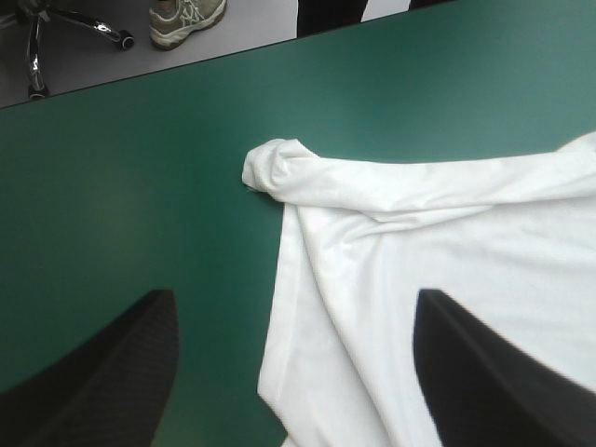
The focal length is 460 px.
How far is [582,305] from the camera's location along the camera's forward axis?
1.234 feet

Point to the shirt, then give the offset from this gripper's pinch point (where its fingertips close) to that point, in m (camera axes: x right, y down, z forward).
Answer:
(428,242), offset (0.116, 0.005, 0.285)

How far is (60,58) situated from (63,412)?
70.64 inches

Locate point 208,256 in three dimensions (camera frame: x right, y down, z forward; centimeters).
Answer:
(-8.0, 5.2, 42.7)

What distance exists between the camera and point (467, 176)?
42.2 cm

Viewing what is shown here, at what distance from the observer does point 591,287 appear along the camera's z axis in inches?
14.99

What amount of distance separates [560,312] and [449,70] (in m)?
0.249

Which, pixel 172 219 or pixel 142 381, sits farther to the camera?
pixel 172 219

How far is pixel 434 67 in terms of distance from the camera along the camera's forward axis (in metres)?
0.474

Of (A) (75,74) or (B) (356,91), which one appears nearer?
(B) (356,91)

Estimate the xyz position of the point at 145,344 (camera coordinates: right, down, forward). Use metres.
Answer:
(-0.031, 0.030, 0.097)

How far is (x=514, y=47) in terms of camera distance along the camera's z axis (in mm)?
472

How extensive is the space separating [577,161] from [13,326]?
528 mm

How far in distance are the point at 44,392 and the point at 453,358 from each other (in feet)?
0.245

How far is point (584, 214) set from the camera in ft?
1.312

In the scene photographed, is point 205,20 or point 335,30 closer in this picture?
point 335,30

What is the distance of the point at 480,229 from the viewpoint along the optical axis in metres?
0.404

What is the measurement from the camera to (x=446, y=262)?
0.399m
